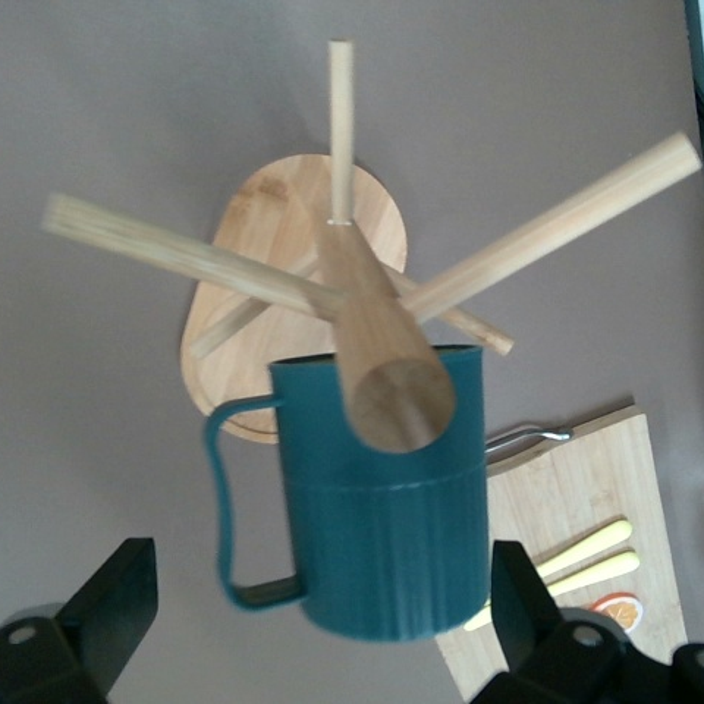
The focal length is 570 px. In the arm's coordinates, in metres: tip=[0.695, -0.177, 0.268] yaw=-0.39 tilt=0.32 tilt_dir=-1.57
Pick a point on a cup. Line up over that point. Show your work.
Cup: at (389, 528)
Going straight down, the gripper lands at: (319, 528)
Offset right in the picture ≈ 0.021 m
Offset up in the picture ≈ 0.004 m
Picture right, in the arm's axes = (cos(yaw), sin(yaw)) = (cos(-0.39), sin(-0.39)) = (0.925, -0.380)
Picture up, in the arm's axes = (-sin(yaw), cos(yaw)) = (0.380, 0.925)
Move = offset right * picture right + offset up * picture up = 0.021 * (0.925, -0.380) + 0.004 * (0.380, 0.925) = (0.021, -0.004) m
Goal = tip + move = (0.695, -0.177) + (0.021, -0.004) = (0.716, -0.181) m
Distance to move = sqrt(0.021^2 + (-0.004)^2) = 0.021 m
Lined up before the move (within 0.02 m)? 0.021 >= 0.02, so no
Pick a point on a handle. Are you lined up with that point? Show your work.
Handle: at (277, 593)
Going straight down, the gripper lands at: (319, 528)
Offset right in the picture ≈ -0.016 m
Offset up in the picture ≈ -0.030 m
Picture right, in the arm's axes = (cos(yaw), sin(yaw)) = (cos(-0.39), sin(-0.39)) = (0.925, -0.380)
Picture up, in the arm's axes = (-sin(yaw), cos(yaw)) = (0.380, 0.925)
Move = offset right * picture right + offset up * picture up = -0.016 * (0.925, -0.380) + (-0.030) * (0.380, 0.925) = (-0.026, -0.022) m
Goal = tip + move = (0.695, -0.177) + (-0.026, -0.022) = (0.669, -0.199) m
Distance to move = sqrt((-0.026)^2 + (-0.022)^2) = 0.034 m
Lined up (within 0.02 m)? 0.034 >= 0.02, so no
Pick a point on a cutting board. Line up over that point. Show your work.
Cutting board: at (555, 492)
Going straight down, the gripper lands at: (319, 528)
Offset right in the picture ≈ 0.208 m
Offset up in the picture ≈ -0.171 m, ignoring height (the point only appears above the landing spot because of the viewpoint)
Picture right, in the arm's axes = (cos(yaw), sin(yaw)) = (cos(-0.39), sin(-0.39)) = (0.925, -0.380)
Picture up, in the arm's axes = (-sin(yaw), cos(yaw)) = (0.380, 0.925)
Move = offset right * picture right + offset up * picture up = 0.208 * (0.925, -0.380) + (-0.171) * (0.380, 0.925) = (0.127, -0.237) m
Goal = tip + move = (0.695, -0.177) + (0.127, -0.237) = (0.822, -0.414) m
Distance to move = sqrt(0.127^2 + (-0.237)^2) = 0.269 m
Lined up before the move (within 0.02 m)? 0.269 >= 0.02, so no
